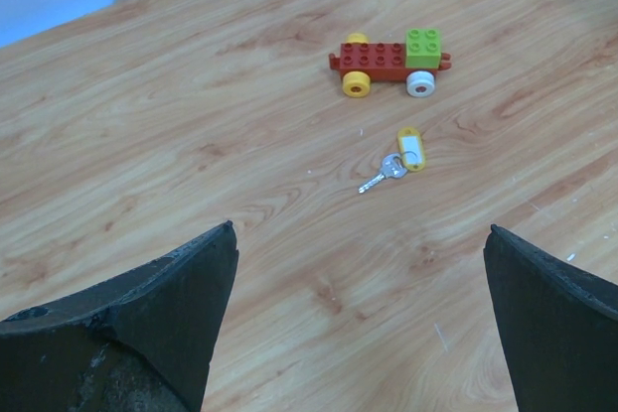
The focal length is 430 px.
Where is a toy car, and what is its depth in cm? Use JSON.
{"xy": [407, 63], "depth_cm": 40.6}
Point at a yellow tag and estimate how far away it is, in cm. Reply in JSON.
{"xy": [410, 144], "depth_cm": 40.8}
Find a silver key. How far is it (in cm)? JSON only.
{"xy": [392, 170], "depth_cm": 40.1}
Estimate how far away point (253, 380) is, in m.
0.332
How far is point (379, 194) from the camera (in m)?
0.393
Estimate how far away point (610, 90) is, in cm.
43.4
